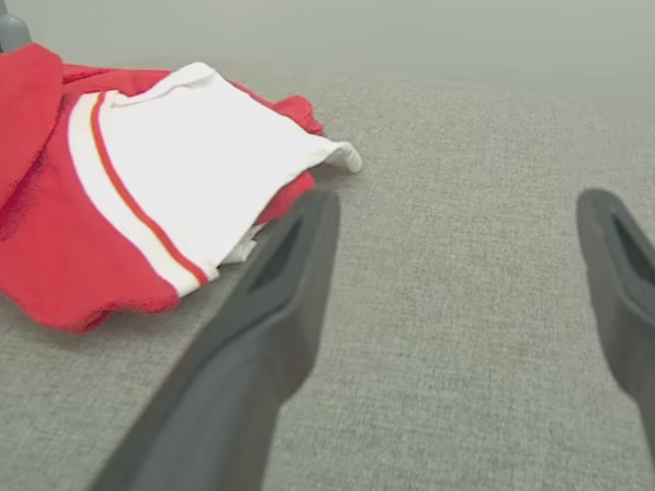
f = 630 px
Query: If I'm looking through this camera, how far away is the spot at column 513, row 113? Answer in a sentence.
Result: In camera coordinates, the spot at column 513, row 113 has a depth of 37.7 centimetres.
Query: If I'm looking through this camera, how far away is the spot at column 405, row 464? Answer in a sentence.
Result: In camera coordinates, the spot at column 405, row 464 has a depth of 20.1 centimetres.
Query: If I'm looking through this camera, how far away is the spot at column 18, row 202? Answer in a sentence.
Result: In camera coordinates, the spot at column 18, row 202 has a depth of 27.6 centimetres.
Query: If I'm looking through this camera, how far away is the spot at column 614, row 255? Answer in a sentence.
Result: In camera coordinates, the spot at column 614, row 255 has a depth of 8.3 centimetres.
Query: If I'm looking through this camera, how far away is the spot at column 416, row 408? Answer in a sentence.
Result: In camera coordinates, the spot at column 416, row 408 has a depth of 21.4 centimetres.
Query: If I'm looking through this camera, how far away is the spot at column 219, row 391? Answer in a sentence.
Result: In camera coordinates, the spot at column 219, row 391 has a depth of 7.8 centimetres.
Query: please estimate depth for the spot at column 258, row 46
Answer in a sentence.
Result: The camera is separated from the spot at column 258, row 46 by 79.7 centimetres.
